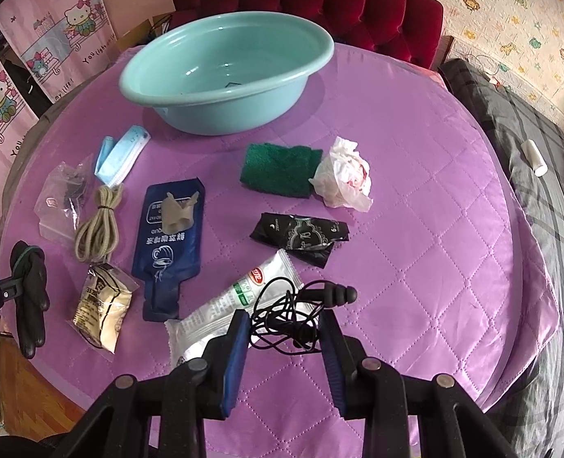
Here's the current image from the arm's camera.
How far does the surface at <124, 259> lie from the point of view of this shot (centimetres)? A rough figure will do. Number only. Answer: 23
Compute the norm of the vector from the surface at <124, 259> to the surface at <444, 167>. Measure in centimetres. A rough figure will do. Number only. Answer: 40
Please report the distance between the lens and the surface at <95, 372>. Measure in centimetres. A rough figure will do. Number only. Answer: 18
